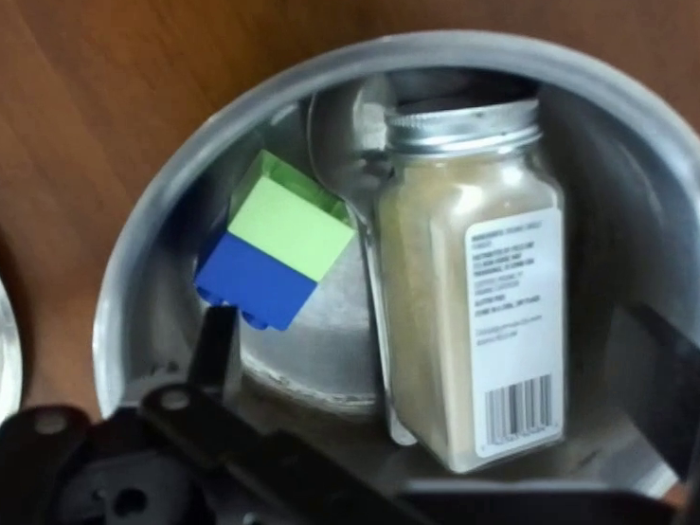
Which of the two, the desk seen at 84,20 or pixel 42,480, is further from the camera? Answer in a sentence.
Comparing pixel 42,480 and the desk seen at 84,20, the more distant object is the desk seen at 84,20.
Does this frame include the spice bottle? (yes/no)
yes
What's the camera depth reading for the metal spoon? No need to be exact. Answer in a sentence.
The distance from the camera to the metal spoon is 20cm.
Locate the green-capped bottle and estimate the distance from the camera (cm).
I'd need a view that shows the green-capped bottle, and this one doesn't.
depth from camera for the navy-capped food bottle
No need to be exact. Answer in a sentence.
No navy-capped food bottle in view, so I can't say.
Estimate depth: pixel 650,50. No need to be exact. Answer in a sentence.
Seen from the camera, pixel 650,50 lies at a depth of 23cm.
